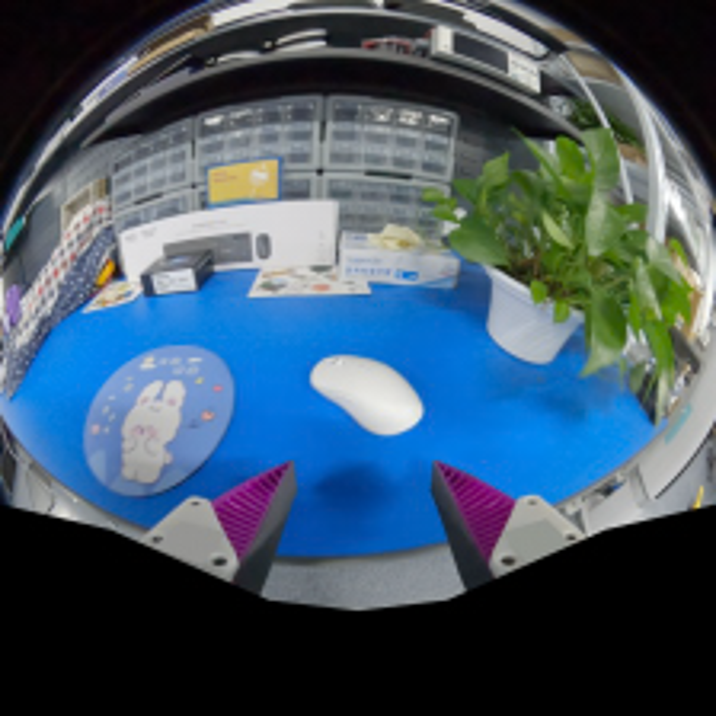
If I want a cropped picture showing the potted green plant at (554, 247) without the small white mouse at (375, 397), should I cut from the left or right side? Left
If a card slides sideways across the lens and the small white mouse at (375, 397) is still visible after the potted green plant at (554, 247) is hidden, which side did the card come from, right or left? Right
